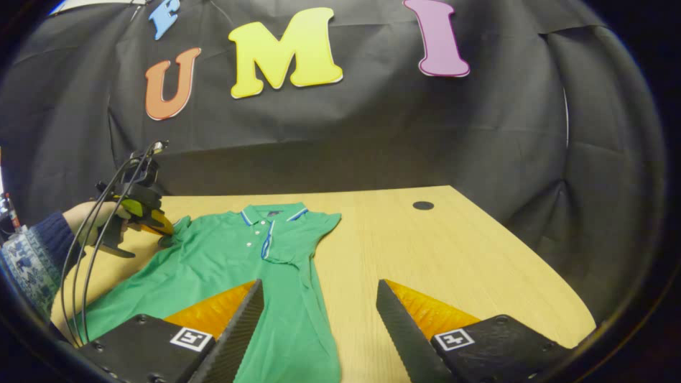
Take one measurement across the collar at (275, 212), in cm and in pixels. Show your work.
Actual size ≈ 16.6 cm
Edge pixels: (240, 216), (306, 209)
Size in pixels = √((306 − 240)² + (216 − 209)²) = 66 px
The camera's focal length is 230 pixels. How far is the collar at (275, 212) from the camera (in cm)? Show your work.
Depth = focal length × actual size / size in pixels = 230 × 16.6 / 66 = 57.8 cm
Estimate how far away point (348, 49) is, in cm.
53.6
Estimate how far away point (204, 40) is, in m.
0.602
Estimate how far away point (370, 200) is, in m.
0.601
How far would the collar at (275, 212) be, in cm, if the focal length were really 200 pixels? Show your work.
Depth = focal length × actual size / size in pixels = 200 × 16.6 / 66 = 50.3 cm
